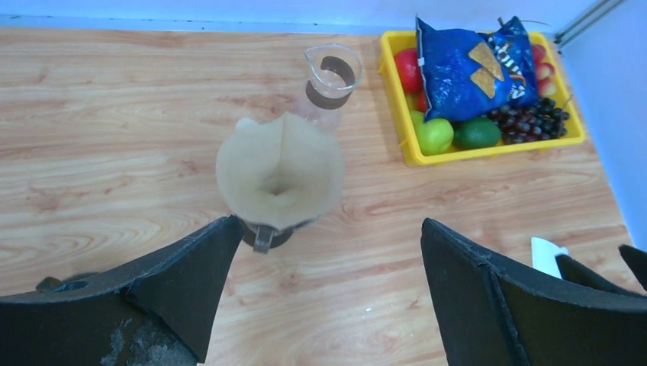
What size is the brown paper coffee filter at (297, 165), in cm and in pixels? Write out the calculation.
Real size ≈ 11.0 cm
Edge pixels: (221, 193), (340, 151)
Apparent size = √((340 - 221)² + (193 - 151)²) = 126 px
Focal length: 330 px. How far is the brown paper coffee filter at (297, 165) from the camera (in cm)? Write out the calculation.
Depth = focal length · real size / apparent size = 330 · 11.0 / 126 = 28.8 cm
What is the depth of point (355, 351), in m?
0.474
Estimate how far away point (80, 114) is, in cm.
47.1
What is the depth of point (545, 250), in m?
0.601
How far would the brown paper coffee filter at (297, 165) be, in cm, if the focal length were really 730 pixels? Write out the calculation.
Depth = focal length · real size / apparent size = 730 · 11.0 / 126 = 63.7 cm
